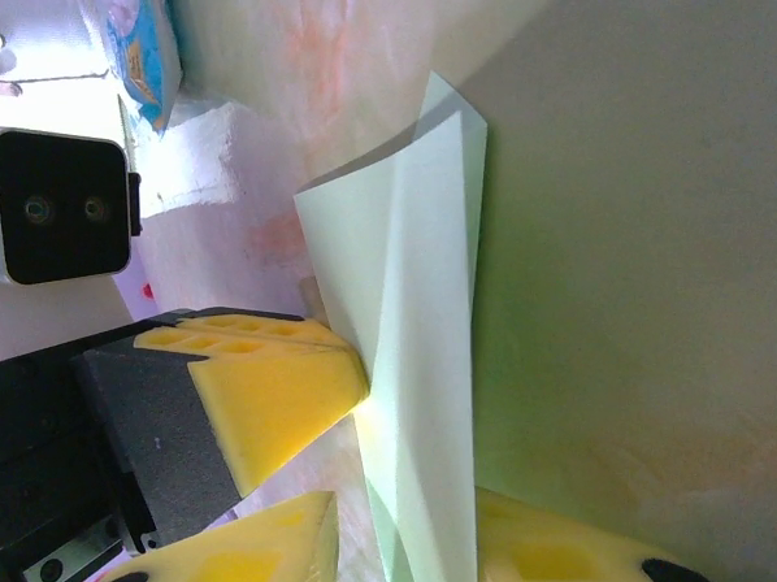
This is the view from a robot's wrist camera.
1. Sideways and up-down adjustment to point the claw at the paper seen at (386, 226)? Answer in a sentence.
Shift it 0.001 m to the left and 0.044 m up.
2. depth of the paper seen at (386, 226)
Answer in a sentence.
The camera is 0.105 m from the paper seen at (386, 226).
